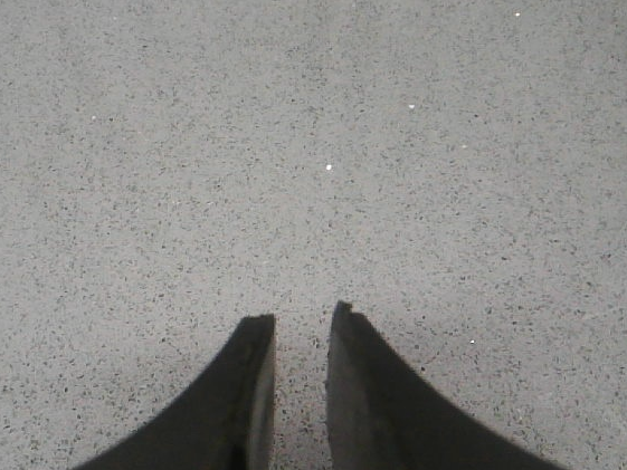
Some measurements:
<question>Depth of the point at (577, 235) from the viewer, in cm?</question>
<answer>37.6 cm</answer>
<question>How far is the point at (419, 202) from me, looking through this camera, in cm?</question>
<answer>38.9 cm</answer>
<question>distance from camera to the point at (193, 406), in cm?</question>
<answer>8.0 cm</answer>
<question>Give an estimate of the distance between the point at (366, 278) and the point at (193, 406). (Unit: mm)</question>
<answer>288 mm</answer>
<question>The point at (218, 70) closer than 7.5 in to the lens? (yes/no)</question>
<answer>No</answer>
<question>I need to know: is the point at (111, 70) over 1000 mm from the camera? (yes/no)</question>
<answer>No</answer>
